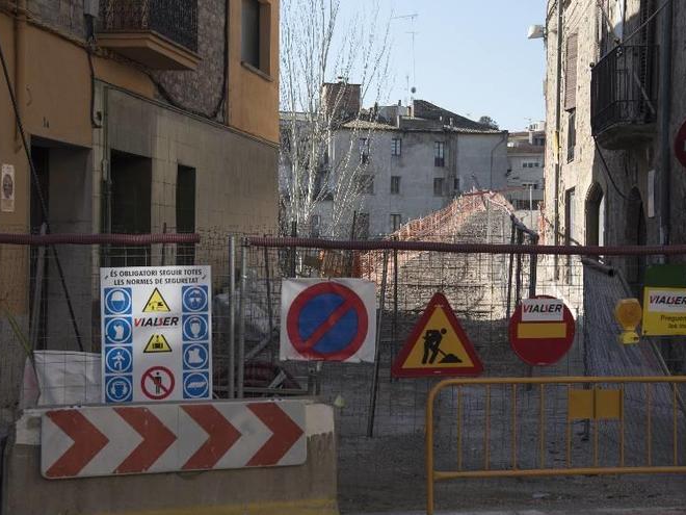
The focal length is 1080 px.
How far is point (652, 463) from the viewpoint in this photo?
8.15 m

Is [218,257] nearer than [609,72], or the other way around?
[218,257]

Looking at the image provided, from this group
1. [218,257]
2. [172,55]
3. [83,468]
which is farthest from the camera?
[172,55]

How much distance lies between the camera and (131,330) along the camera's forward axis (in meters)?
6.77

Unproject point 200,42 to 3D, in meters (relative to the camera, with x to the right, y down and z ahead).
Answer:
(-2.13, -3.21, 16.18)

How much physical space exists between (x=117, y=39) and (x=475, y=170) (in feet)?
189

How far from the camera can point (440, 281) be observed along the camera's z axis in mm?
7980

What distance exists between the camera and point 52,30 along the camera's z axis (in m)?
11.9

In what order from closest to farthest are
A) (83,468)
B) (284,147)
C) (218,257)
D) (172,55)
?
1. (83,468)
2. (218,257)
3. (172,55)
4. (284,147)

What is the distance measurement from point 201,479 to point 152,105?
8.97 metres

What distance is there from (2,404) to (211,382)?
164 cm

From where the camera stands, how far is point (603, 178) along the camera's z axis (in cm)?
1904

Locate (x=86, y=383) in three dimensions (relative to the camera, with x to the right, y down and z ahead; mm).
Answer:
(-1633, 802, 6920)

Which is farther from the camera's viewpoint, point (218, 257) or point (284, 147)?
point (284, 147)

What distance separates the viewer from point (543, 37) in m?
29.1

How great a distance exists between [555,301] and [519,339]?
36cm

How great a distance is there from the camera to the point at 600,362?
8.23 m

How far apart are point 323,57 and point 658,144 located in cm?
2044

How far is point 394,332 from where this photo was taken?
812 centimetres

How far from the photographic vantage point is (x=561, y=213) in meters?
24.3

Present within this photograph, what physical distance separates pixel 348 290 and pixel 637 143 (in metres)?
9.68

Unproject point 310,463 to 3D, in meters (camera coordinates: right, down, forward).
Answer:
(-0.21, 1.29, 6.81)
